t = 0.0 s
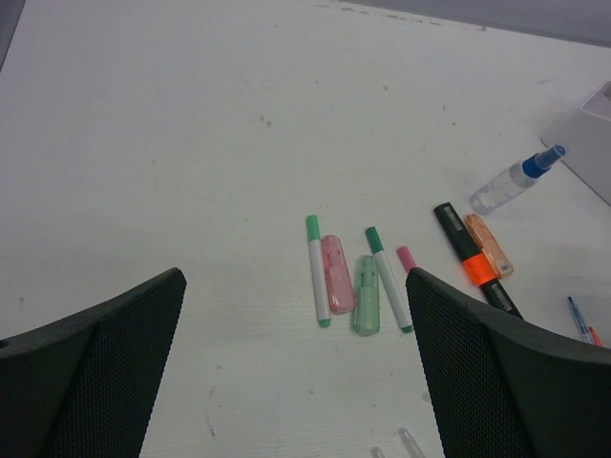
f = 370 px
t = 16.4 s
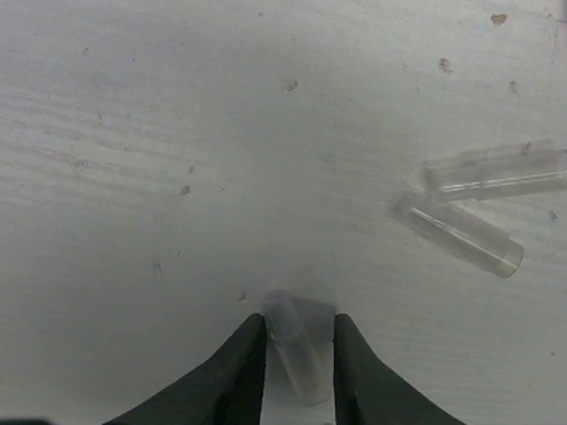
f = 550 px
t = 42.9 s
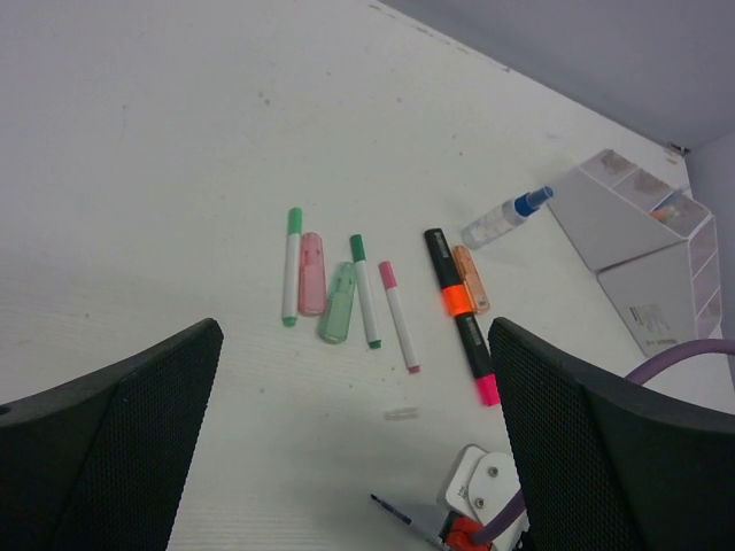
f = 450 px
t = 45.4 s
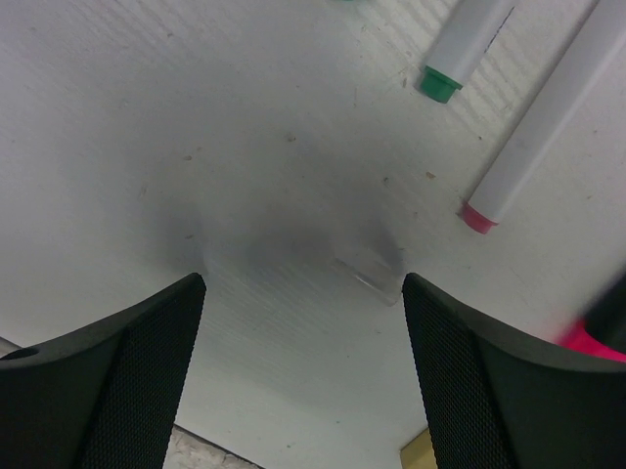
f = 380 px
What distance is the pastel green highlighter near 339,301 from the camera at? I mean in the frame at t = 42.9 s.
447mm

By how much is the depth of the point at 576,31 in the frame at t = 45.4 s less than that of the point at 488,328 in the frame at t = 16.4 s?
38mm

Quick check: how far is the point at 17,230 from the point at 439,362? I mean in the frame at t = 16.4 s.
118mm

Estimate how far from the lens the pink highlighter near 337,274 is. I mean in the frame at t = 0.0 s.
398mm

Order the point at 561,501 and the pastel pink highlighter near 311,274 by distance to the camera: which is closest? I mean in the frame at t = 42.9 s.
the point at 561,501

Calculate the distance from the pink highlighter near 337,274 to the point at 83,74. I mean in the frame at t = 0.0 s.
381mm

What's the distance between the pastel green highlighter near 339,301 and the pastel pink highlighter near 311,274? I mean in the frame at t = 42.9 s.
38mm

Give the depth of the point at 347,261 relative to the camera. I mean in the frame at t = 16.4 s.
144mm

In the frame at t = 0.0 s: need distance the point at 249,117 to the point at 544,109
453mm

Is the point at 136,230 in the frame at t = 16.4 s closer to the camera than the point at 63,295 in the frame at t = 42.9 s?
yes

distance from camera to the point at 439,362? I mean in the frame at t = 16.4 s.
153mm

